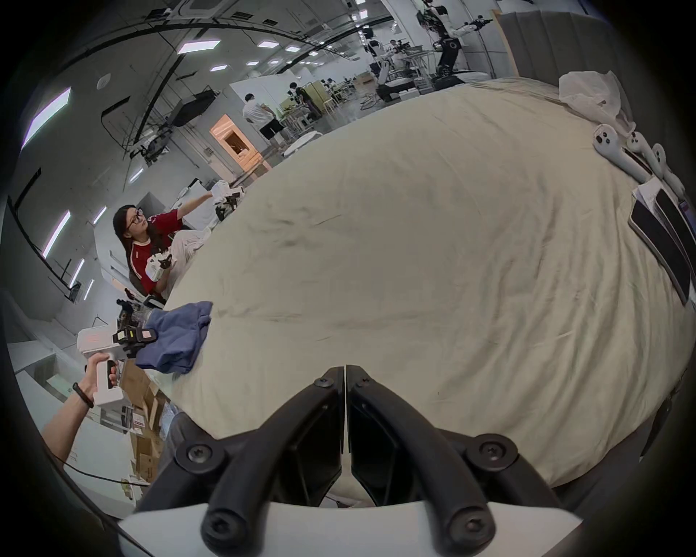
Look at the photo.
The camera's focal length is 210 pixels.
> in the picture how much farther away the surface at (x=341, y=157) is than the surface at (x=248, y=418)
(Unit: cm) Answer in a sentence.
Relative to the camera, the surface at (x=341, y=157) is deeper than the surface at (x=248, y=418) by 30.5 centimeters.
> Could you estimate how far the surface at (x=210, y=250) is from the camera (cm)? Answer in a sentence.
The z-distance from the camera to the surface at (x=210, y=250) is 72.6 centimeters.
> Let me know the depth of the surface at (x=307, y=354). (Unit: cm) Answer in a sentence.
Looking through the camera, the surface at (x=307, y=354) is about 22.1 centimeters away.
